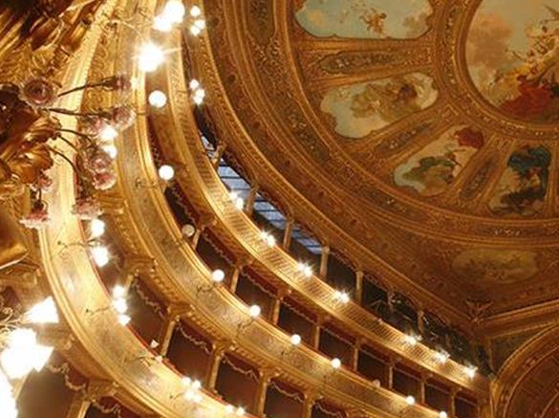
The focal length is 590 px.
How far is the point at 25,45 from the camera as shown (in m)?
4.18

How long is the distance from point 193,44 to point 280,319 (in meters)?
6.41

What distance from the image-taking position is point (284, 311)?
13.5 meters

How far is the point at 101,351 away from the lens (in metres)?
8.40

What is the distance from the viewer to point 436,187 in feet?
57.3

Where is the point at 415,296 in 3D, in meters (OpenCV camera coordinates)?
(4.02, 2.57, 17.38)

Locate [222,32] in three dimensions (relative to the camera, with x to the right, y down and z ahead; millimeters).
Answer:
(-1330, -4105, 13549)

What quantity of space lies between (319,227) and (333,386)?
4487mm

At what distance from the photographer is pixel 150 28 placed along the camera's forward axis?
26.0ft

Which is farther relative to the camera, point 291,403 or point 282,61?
point 282,61

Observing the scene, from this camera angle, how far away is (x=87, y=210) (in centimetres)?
510

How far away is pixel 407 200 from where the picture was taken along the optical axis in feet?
57.5

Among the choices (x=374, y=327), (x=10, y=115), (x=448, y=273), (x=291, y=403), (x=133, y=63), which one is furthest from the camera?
(x=448, y=273)

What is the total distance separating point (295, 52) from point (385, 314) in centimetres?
719

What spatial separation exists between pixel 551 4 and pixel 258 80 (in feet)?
25.3

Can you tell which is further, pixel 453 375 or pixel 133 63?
pixel 453 375

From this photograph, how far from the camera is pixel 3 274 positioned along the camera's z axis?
261 inches

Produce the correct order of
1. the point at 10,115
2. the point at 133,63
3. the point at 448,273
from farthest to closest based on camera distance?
the point at 448,273, the point at 133,63, the point at 10,115

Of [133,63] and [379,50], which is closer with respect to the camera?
[133,63]

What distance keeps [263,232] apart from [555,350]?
9.90 metres

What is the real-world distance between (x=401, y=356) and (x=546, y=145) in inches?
293

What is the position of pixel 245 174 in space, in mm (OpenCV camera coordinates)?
(-833, -836, 14204)

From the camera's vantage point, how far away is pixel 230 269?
12.4 m
